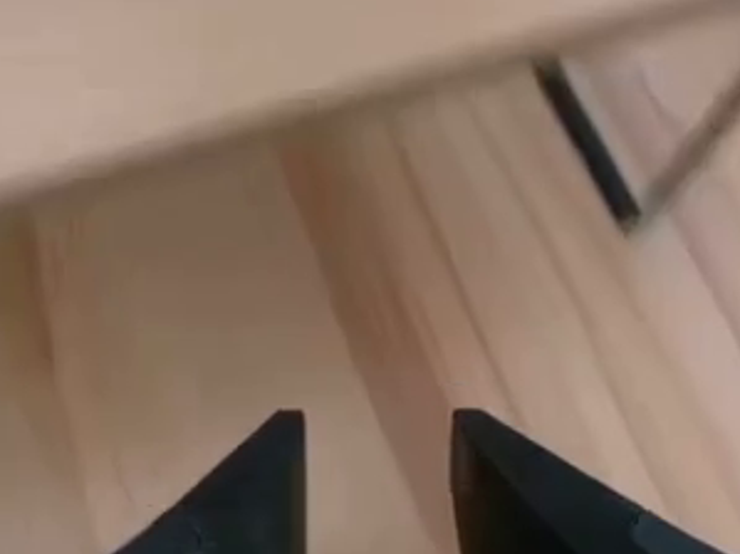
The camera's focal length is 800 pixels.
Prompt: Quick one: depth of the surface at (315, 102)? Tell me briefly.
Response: Around 7.5 in.

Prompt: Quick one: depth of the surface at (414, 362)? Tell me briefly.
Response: Around 12.4 in.

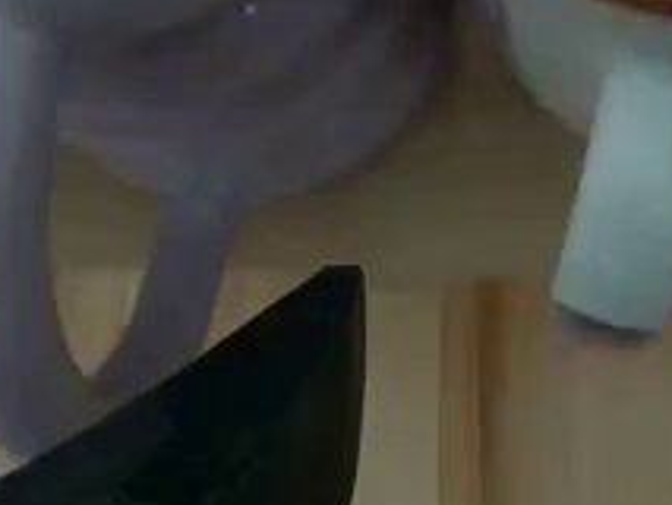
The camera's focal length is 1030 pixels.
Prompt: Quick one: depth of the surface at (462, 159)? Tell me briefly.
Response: Around 8.1 in.

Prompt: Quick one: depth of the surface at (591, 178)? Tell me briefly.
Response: Around 4.5 in.

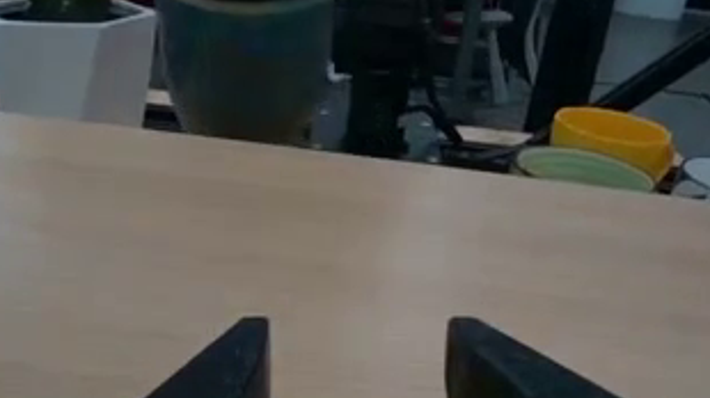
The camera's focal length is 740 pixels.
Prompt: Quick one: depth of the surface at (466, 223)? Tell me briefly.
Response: Around 11.0 in.

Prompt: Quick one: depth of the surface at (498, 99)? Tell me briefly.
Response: Around 107.7 in.

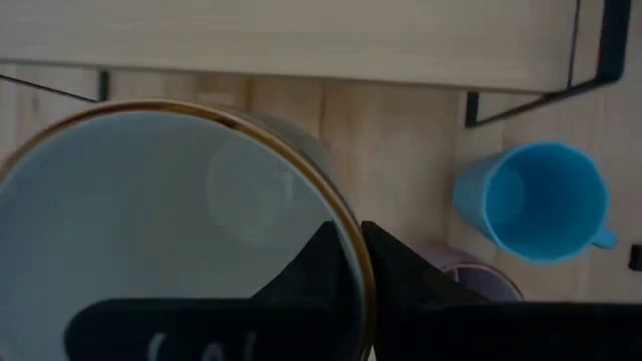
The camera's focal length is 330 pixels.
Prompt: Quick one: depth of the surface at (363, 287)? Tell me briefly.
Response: Around 3.1 in.

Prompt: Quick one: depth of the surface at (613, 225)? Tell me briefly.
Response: Around 12.8 in.

